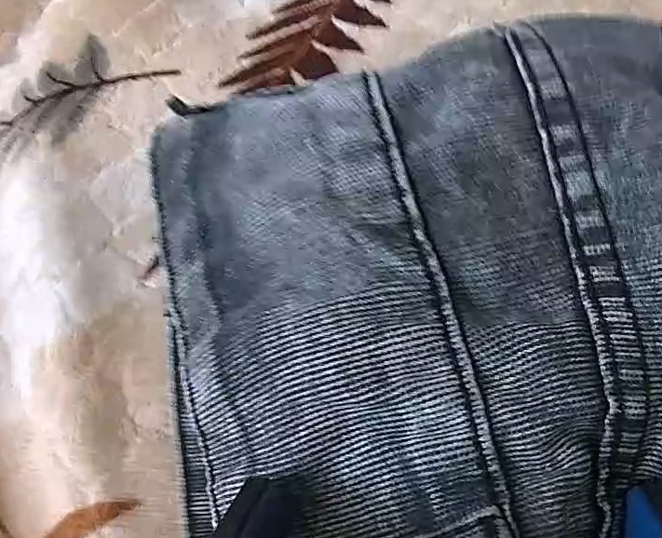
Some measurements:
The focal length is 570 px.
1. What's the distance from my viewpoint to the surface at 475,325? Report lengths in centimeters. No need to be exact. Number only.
11
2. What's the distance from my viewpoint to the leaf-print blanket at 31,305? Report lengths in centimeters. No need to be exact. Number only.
19
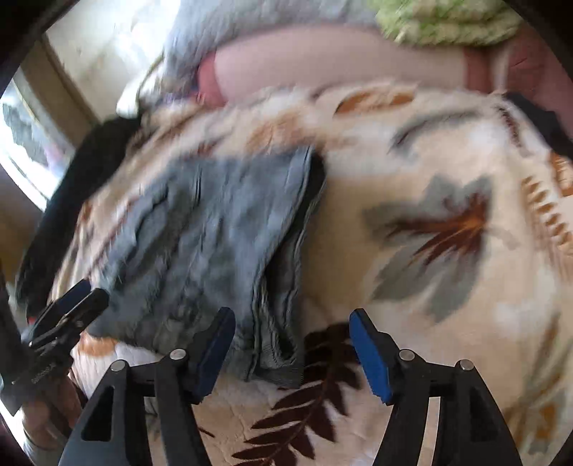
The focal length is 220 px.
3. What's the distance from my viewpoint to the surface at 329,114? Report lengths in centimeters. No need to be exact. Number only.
30
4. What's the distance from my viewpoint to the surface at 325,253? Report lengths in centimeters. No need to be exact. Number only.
18
